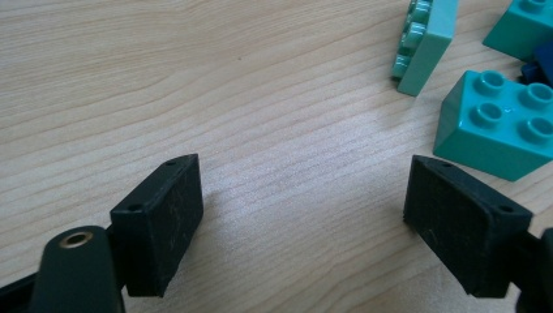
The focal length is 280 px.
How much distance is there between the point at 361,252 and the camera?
9.7 centimetres

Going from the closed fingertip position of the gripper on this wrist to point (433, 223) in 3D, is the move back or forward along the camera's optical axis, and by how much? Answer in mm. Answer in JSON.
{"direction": "back", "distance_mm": 38}

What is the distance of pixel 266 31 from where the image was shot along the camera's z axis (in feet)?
0.50

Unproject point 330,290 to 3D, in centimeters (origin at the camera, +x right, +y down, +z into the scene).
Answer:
(1.7, 4.3, 9.2)

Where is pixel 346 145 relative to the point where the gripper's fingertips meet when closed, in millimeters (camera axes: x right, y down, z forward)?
(19, -12, 4)

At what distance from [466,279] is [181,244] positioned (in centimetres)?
6.9

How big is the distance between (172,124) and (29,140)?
6.0 cm

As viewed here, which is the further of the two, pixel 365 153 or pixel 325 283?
pixel 365 153

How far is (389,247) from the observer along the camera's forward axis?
98 millimetres

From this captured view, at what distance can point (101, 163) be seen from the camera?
11.3 cm

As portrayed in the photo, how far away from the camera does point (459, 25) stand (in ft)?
0.51

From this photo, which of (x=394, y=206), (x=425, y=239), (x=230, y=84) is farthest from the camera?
(x=230, y=84)

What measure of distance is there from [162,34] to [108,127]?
0.06 meters

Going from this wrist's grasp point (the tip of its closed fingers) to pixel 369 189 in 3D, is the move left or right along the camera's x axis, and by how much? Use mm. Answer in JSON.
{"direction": "right", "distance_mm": 26}

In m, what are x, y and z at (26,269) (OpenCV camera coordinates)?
(-0.083, 0.037, 0.094)

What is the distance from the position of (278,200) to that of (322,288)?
0.03 meters

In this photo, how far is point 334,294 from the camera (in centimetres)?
9.1

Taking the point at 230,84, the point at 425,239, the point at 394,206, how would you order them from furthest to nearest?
1. the point at 230,84
2. the point at 394,206
3. the point at 425,239

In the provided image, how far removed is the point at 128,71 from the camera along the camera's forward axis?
0.14 meters

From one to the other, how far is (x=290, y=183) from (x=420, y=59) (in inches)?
2.86

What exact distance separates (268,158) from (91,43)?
11.5cm

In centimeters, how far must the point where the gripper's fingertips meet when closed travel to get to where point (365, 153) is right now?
2.9

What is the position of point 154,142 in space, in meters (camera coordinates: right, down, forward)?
(-0.051, -0.006, 0.118)

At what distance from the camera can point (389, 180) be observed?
110 mm

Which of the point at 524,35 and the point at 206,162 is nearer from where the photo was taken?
the point at 206,162

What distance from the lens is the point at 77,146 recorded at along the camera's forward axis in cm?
11.7

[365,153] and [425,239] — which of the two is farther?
[365,153]
